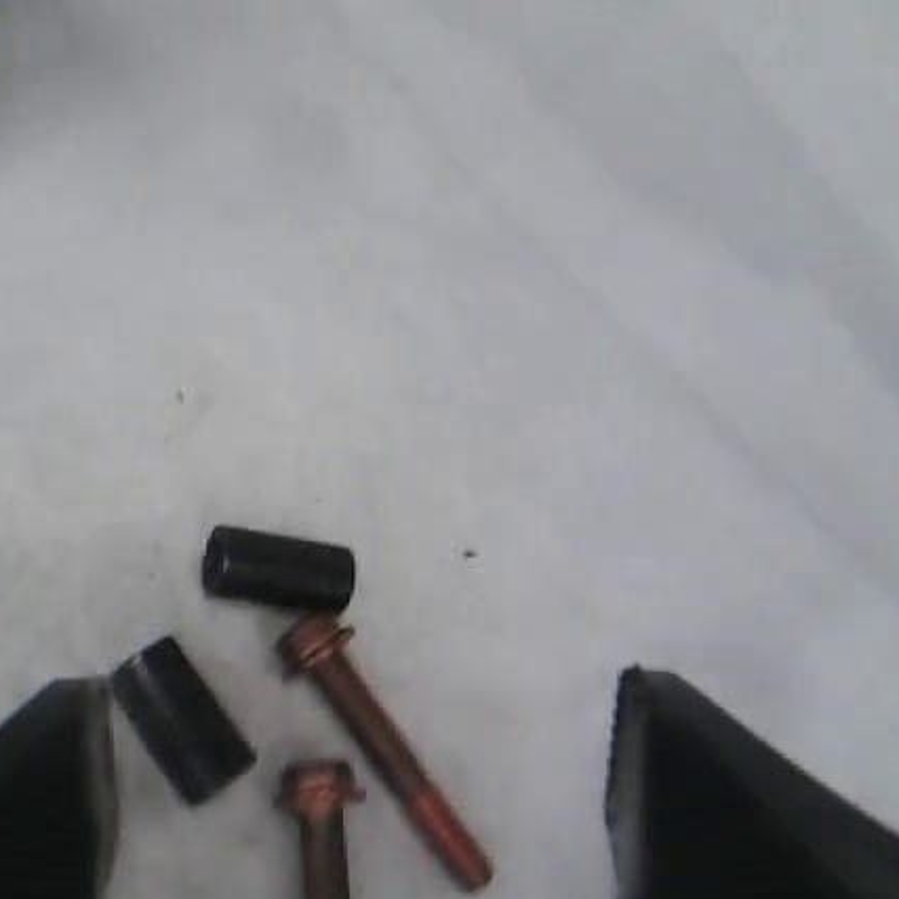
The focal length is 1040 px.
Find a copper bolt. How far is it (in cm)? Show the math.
Pixel: (314, 647)
Opposite edges: (302, 621), (460, 885)
Size in the image = √((460 − 302)² + (885 − 621)²) = 308 px
True size ≈ 6.5 cm
Depth = focal length × true size / size in the image = 1040 × 6.5 / 308 = 21.9 cm
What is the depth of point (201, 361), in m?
0.240
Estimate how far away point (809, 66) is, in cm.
35.0
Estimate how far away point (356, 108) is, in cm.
28.3
